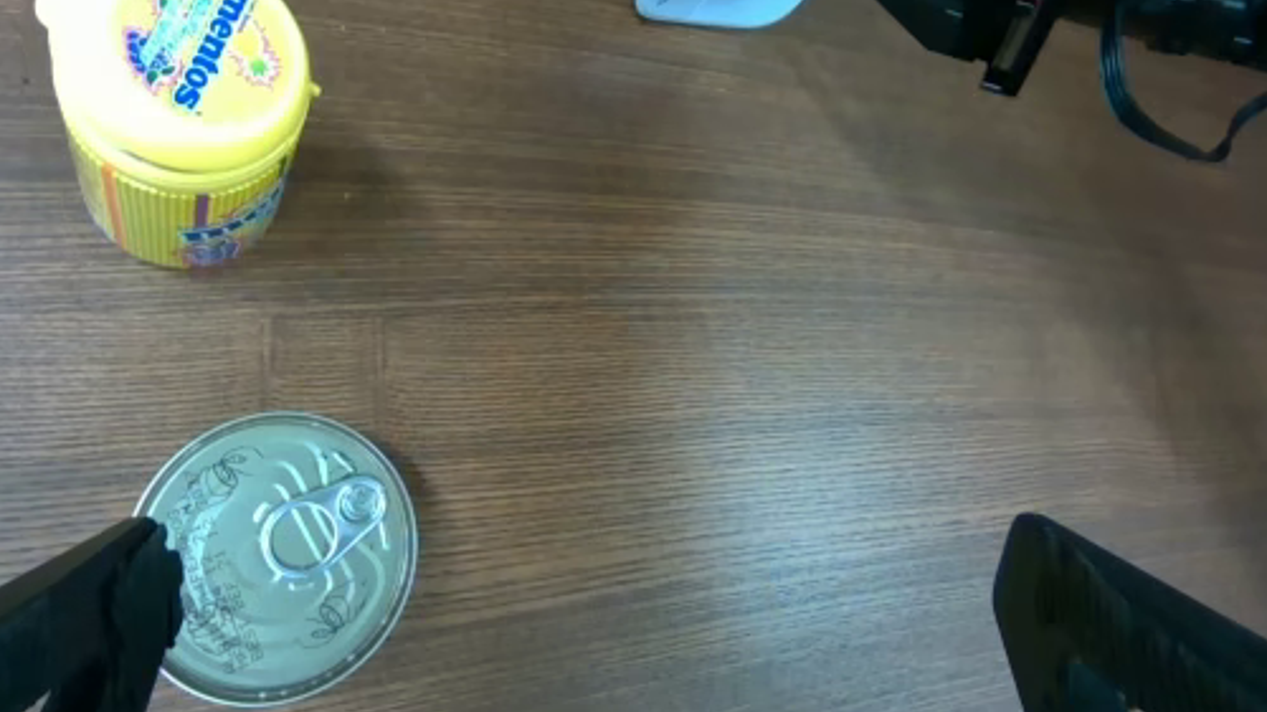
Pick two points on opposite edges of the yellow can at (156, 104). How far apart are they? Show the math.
Real size ~ 5.4 cm
Endpoints: (67, 127), (308, 67)
Apparent size = sqrt((308 - 67)**2 + (127 - 67)**2) = 248 px
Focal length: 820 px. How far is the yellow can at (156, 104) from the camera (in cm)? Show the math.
Distance = focal length * real size / apparent size = 820 * 5.4 / 248 = 17.9 cm
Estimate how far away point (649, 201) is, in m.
0.35
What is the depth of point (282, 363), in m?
0.26
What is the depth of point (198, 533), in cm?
21.5
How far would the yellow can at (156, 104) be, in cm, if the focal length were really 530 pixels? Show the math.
Distance = focal length * real size / apparent size = 530 * 5.4 / 248 = 11.5 cm
